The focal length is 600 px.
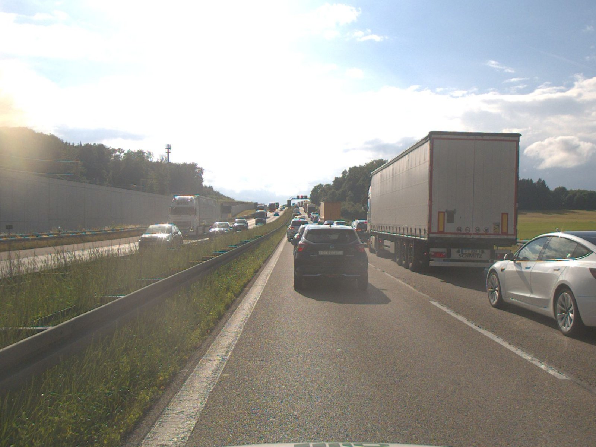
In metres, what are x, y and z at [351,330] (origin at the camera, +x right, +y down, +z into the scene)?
(0.76, 1.45, 8.57)

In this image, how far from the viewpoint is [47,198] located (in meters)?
60.0

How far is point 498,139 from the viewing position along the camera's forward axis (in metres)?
17.0

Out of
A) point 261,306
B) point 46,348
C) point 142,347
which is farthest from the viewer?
point 261,306

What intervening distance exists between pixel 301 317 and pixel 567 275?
4.07m

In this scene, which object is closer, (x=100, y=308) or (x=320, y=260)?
(x=100, y=308)

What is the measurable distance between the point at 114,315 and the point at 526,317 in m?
6.82

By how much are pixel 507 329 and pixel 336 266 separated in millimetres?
5199

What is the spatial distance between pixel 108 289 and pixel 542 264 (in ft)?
22.0

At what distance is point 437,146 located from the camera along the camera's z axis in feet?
56.8

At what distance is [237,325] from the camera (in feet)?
29.7

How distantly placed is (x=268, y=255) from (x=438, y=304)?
598 inches

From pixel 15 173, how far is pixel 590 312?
176 ft

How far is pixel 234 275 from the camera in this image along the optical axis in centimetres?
1419

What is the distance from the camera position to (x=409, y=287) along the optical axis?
48.4ft

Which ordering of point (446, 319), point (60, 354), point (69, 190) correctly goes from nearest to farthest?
point (60, 354), point (446, 319), point (69, 190)

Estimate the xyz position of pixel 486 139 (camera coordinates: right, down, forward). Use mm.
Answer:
(5361, -2284, 17008)

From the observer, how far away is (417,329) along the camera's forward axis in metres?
8.84

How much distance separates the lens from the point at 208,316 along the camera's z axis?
9.15 meters

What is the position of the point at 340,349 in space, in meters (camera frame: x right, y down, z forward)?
(0.51, 1.45, 7.25)

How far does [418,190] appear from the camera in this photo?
1880 centimetres

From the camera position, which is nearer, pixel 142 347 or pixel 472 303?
pixel 142 347

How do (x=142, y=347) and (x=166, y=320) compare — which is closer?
(x=142, y=347)
